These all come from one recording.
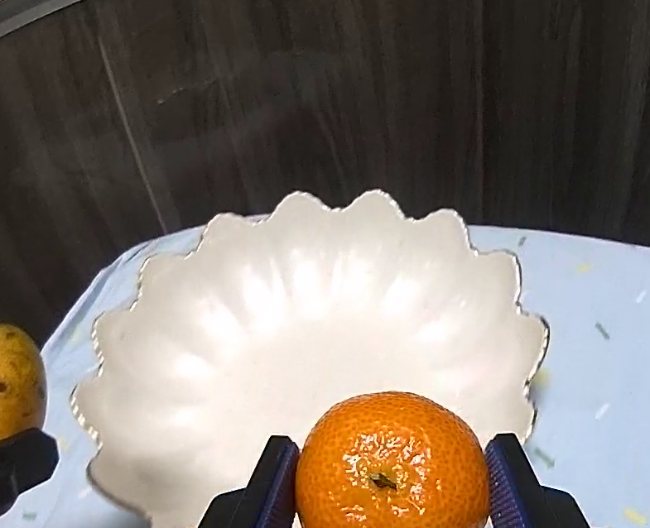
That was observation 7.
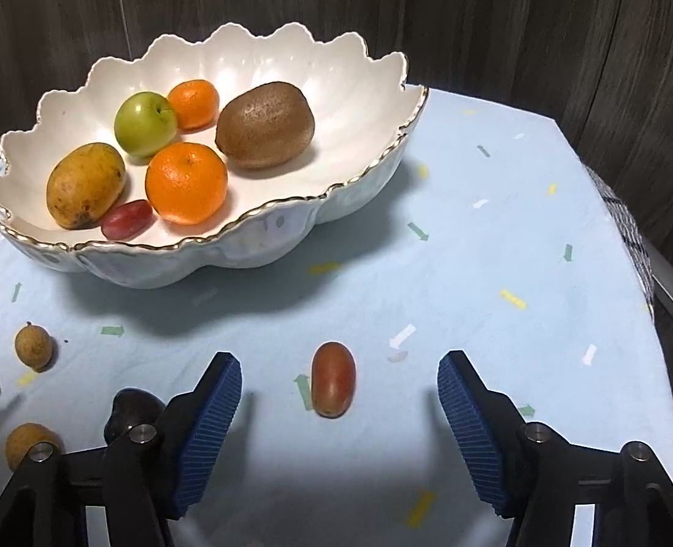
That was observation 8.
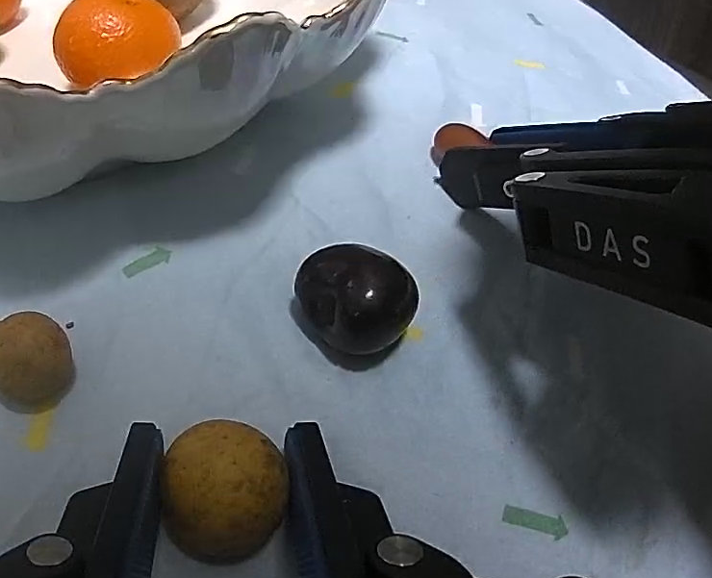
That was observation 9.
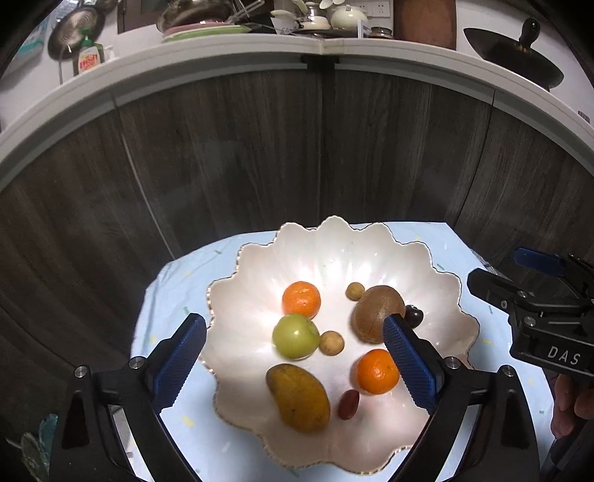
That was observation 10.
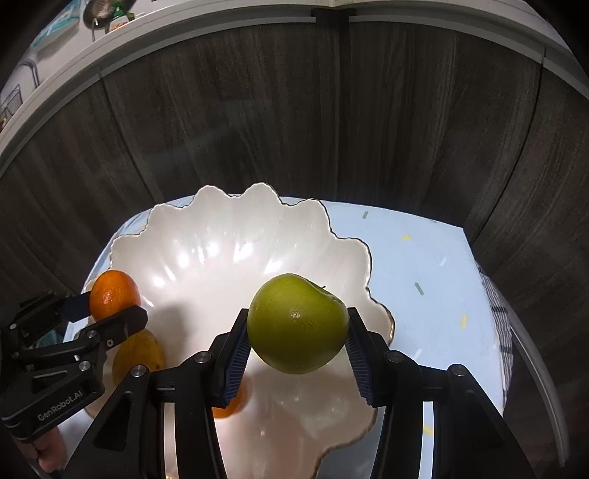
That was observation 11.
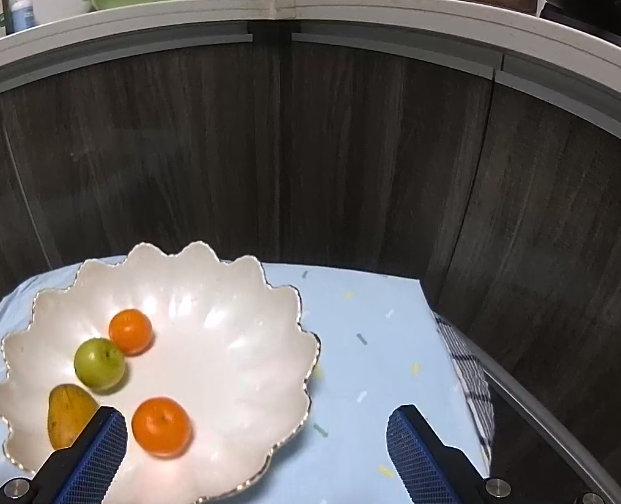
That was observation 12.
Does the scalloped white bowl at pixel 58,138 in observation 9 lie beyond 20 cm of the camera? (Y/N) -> N.
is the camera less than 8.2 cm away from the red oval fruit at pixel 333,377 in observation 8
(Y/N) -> N.
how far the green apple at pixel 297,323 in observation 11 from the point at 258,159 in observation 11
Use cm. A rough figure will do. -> 44
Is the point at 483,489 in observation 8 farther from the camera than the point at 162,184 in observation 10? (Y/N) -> N.
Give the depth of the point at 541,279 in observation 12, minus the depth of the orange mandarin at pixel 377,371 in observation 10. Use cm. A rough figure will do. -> 17
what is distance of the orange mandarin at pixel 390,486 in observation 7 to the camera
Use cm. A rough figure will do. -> 9
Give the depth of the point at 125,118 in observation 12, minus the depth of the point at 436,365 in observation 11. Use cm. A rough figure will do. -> 32
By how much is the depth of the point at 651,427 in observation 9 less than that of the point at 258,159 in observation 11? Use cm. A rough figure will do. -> 31
